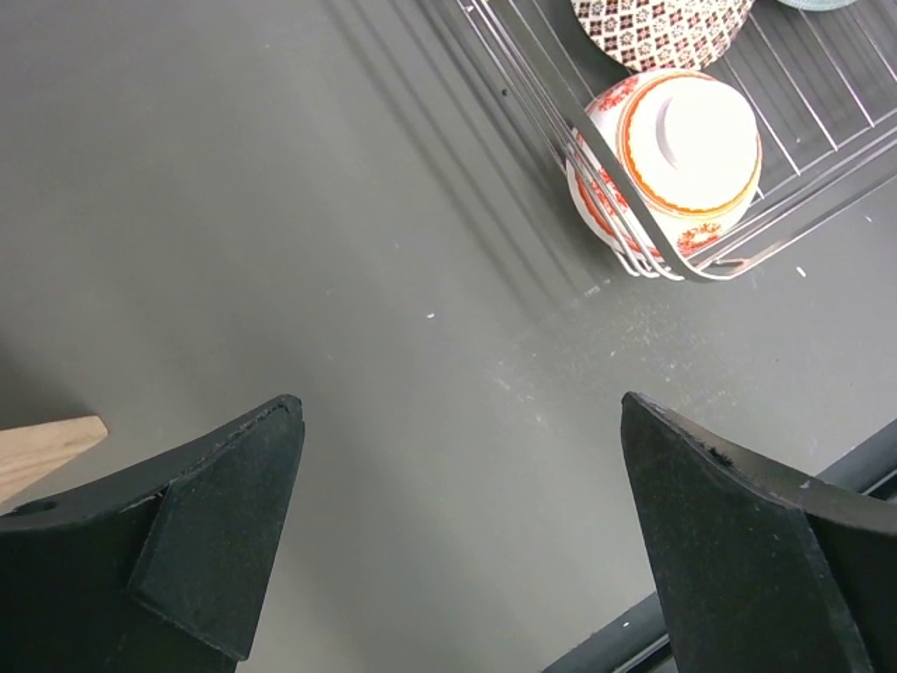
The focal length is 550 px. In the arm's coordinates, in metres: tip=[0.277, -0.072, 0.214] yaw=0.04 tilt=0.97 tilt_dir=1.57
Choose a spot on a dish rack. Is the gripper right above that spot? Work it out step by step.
Dish rack: pixel (815, 73)
Going straight down, the gripper lands at: (446, 397)
Error right in the picture ≈ 0.252 m
Error up in the picture ≈ 0.219 m
Picture right, in the arm's axes = (cos(yaw), sin(yaw)) = (cos(0.04), sin(0.04)) = (0.999, 0.040)
Picture up, in the arm's axes = (-sin(yaw), cos(yaw)) = (-0.040, 0.999)
Move = error right × picture right + error up × picture up = 0.252 × (0.999, 0.040) + 0.219 × (-0.040, 0.999) = (0.243, 0.229) m
New position = tip + move = (0.277, -0.072) + (0.243, 0.229) = (0.520, 0.157) m
Distance to move = √(0.243² + 0.229²) = 0.334 m
Lined up (within 0.02 m)? 0.334 ≥ 0.02, so no
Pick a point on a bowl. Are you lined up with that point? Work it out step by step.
Bowl: pixel (677, 126)
Going straight down, the gripper lands at: (446, 397)
Error right in the picture ≈ 0.115 m
Error up in the picture ≈ 0.137 m
Picture right, in the arm's axes = (cos(yaw), sin(yaw)) = (cos(0.04), sin(0.04)) = (0.999, 0.040)
Picture up, in the arm's axes = (-sin(yaw), cos(yaw)) = (-0.040, 0.999)
Move = error right × picture right + error up × picture up = 0.115 × (0.999, 0.040) + 0.137 × (-0.040, 0.999) = (0.109, 0.141) m
New position = tip + move = (0.277, -0.072) + (0.109, 0.141) = (0.386, 0.069) m
Distance to move = √(0.109² + 0.141²) = 0.178 m
Lined up (within 0.02 m)? 0.178 ≥ 0.02, so no
